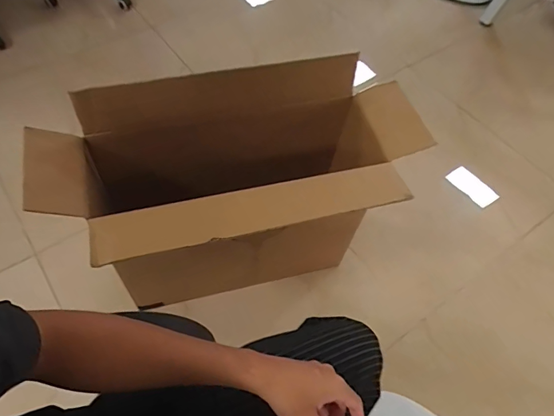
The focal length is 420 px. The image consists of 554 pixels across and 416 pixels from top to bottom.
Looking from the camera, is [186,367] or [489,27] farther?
[489,27]

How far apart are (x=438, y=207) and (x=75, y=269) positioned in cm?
119.8

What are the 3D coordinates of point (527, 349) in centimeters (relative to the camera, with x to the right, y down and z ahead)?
(71.1, 40.2, 121.7)

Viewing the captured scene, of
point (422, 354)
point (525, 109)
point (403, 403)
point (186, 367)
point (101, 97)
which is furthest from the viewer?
point (525, 109)

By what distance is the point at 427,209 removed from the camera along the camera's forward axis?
1.359 metres

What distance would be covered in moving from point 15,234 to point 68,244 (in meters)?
0.185

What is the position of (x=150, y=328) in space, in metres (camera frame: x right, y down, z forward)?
(-0.135, 0.128, 0.436)

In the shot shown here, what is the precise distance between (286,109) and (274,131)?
71mm

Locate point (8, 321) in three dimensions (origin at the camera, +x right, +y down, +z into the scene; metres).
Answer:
(-0.246, 0.103, 0.371)

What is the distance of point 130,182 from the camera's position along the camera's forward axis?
1.098 meters

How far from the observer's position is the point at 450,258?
1.320 metres

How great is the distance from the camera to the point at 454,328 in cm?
124.4

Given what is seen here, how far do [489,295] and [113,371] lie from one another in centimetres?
119.8

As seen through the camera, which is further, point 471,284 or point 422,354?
point 471,284

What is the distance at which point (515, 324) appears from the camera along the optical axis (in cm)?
126.1

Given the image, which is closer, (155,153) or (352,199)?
(352,199)

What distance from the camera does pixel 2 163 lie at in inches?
55.83

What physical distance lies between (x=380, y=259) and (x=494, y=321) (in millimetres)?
369

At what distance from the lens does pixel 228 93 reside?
911mm

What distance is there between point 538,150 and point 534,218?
377 millimetres

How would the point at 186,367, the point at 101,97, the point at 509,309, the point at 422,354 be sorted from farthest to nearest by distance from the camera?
the point at 509,309 > the point at 422,354 > the point at 101,97 > the point at 186,367

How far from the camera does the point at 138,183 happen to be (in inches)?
43.61

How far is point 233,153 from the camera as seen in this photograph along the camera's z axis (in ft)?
3.611
